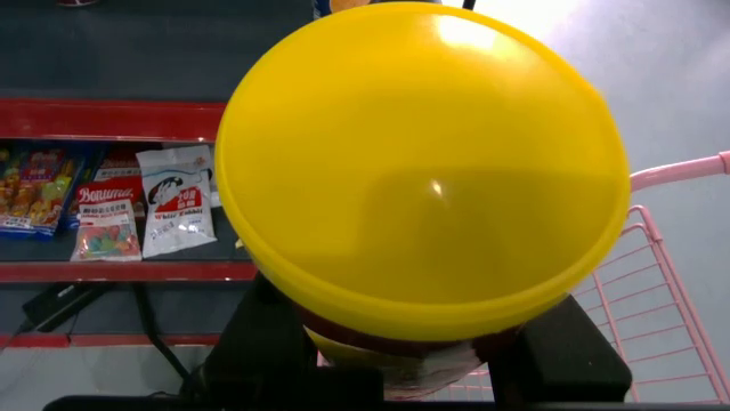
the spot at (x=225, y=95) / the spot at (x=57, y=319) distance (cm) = 101.2
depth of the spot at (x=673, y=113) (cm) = 175.6
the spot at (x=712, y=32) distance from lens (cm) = 205.3
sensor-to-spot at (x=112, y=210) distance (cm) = 70.1
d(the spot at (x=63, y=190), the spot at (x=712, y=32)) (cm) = 297.9
